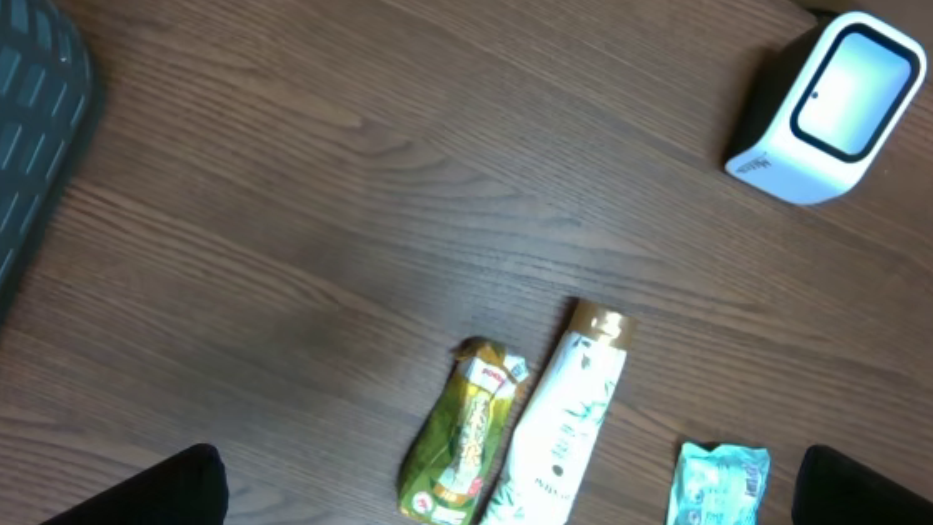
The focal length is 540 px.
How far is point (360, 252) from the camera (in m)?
0.408
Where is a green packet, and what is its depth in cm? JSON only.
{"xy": [455, 447], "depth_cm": 38.3}
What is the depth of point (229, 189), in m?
0.390
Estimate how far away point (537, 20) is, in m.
0.428
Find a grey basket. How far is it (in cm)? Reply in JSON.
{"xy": [29, 77], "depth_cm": 28.8}
